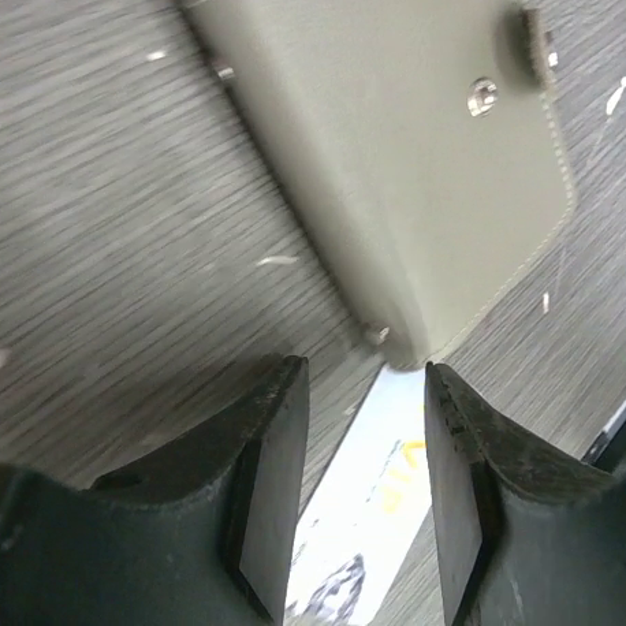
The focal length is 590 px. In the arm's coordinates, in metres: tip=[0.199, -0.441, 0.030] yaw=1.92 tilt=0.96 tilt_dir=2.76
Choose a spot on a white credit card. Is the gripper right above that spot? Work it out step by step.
White credit card: at (358, 524)
Going straight down, the gripper lands at: (329, 360)
Offset right in the picture ≈ 0.013 m
Offset up in the picture ≈ -0.056 m
Picture right, in the arm's axes = (cos(yaw), sin(yaw)) = (cos(1.92), sin(1.92)) = (-0.342, 0.940)
Picture up, in the arm's axes = (-sin(yaw), cos(yaw)) = (-0.940, -0.342)
Move = offset right × picture right + offset up × picture up = 0.013 × (-0.342, 0.940) + (-0.056) × (-0.940, -0.342) = (0.048, 0.031) m
Goal = tip + move = (0.199, -0.441) + (0.048, 0.031) = (0.247, -0.410) m
Distance to move = √(0.048² + 0.031²) = 0.057 m
Lined up (within 0.02 m)? 0.057 ≥ 0.02, so no
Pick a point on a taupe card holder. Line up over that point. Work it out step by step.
Taupe card holder: at (395, 103)
Going straight down, the gripper lands at: (329, 360)
Offset right in the picture ≈ 0.005 m
Offset up in the picture ≈ 0.065 m
Picture right, in the arm's axes = (cos(yaw), sin(yaw)) = (cos(1.92), sin(1.92)) = (-0.342, 0.940)
Picture up, in the arm's axes = (-sin(yaw), cos(yaw)) = (-0.940, -0.342)
Move = offset right × picture right + offset up × picture up = 0.005 × (-0.342, 0.940) + 0.065 × (-0.940, -0.342) = (-0.063, -0.018) m
Goal = tip + move = (0.199, -0.441) + (-0.063, -0.018) = (0.136, -0.459) m
Distance to move = √((-0.063)² + (-0.018)²) = 0.066 m
Lined up to begin with (within 0.02 m)? 0.066 ≥ 0.02, so no
